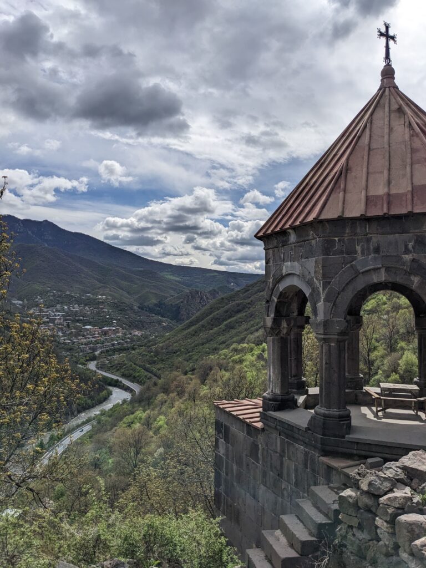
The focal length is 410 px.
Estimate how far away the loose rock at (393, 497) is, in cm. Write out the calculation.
Edges: (378, 502), (412, 497)
True size ≈ 29.3 cm
Size in the image = √((412 - 378)² + (502 - 497)²) = 34 px
Depth = focal length · true size / size in the image = 410 · 29.3 / 34 = 353.3 cm
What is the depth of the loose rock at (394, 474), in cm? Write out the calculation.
Edges: (382, 466), (410, 482)
True size ≈ 29.0 cm
Size in the image = √((410 - 382)² + (482 - 466)²) = 32 px
Depth = focal length · true size / size in the image = 410 · 29.0 / 32 = 371.6 cm
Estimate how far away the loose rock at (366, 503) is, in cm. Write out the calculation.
Edges: (357, 498), (378, 505)
True size ≈ 20.7 cm
Size in the image = √((378 - 357)² + (505 - 498)²) = 22 px
Depth = focal length · true size / size in the image = 410 · 20.7 / 22 = 385.8 cm
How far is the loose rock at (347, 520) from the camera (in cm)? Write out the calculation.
Edges: (338, 517), (359, 523)
True size ≈ 20.9 cm
Size in the image = √((359 - 338)² + (523 - 517)²) = 22 px
Depth = focal length · true size / size in the image = 410 · 20.9 / 22 = 389.5 cm
